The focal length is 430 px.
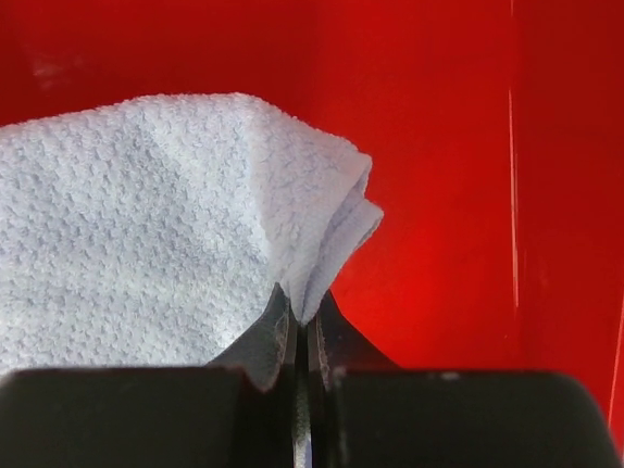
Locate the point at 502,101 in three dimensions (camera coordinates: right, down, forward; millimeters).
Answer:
(103, -72, 228)

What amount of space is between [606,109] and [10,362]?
0.258 meters

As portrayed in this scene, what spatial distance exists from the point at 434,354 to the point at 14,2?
29.7 cm

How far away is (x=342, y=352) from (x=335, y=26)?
0.164 meters

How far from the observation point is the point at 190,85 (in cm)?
19.6

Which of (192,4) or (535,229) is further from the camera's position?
(535,229)

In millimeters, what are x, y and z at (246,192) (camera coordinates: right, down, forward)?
(-23, -14, 146)

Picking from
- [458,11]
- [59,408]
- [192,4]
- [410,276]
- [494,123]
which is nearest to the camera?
[59,408]

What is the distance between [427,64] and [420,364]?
0.193m

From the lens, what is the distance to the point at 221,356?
8.4 centimetres

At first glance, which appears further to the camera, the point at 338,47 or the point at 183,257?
the point at 338,47

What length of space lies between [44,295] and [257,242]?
7.8 centimetres

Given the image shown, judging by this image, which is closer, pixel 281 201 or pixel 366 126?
pixel 281 201

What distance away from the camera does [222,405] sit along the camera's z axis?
34 millimetres

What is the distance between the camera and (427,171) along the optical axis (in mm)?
236

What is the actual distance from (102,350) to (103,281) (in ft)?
0.080

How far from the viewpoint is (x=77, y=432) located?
1.24 inches

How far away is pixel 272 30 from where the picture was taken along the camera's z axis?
0.192 meters

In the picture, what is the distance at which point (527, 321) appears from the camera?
0.277 meters

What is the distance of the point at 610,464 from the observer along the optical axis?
30 millimetres

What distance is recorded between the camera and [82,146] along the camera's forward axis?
144mm

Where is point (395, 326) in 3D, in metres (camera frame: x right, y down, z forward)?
(0.054, 0.060, 0.276)

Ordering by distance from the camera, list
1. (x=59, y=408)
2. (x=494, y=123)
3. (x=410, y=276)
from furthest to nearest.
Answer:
(x=410, y=276)
(x=494, y=123)
(x=59, y=408)
